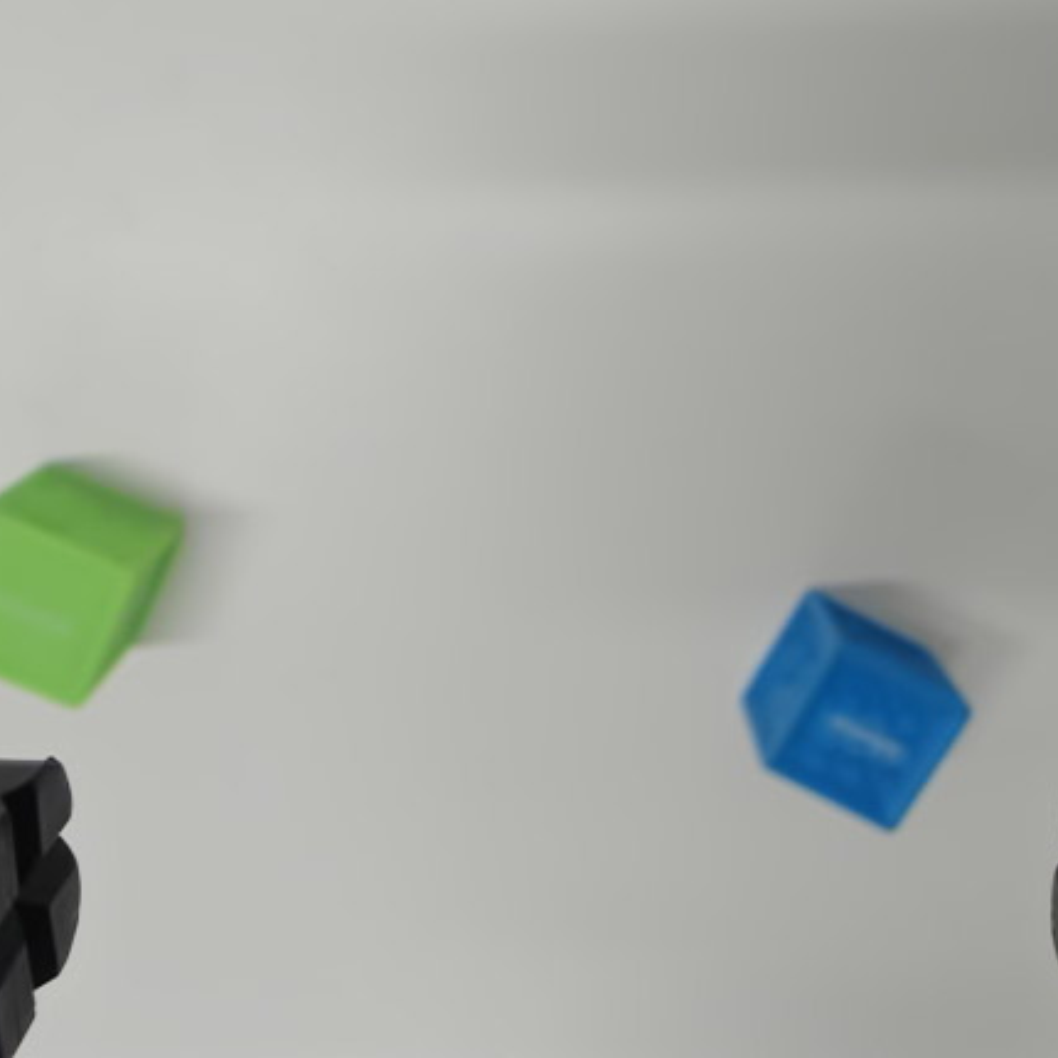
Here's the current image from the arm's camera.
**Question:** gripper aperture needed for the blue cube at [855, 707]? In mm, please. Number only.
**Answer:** 75

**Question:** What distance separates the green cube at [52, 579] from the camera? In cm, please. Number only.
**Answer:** 40.2

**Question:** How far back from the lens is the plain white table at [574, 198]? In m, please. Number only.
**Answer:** 0.430

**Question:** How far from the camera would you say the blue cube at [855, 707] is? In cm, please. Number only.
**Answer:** 42.5

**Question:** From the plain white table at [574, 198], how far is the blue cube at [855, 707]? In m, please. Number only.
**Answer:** 0.199

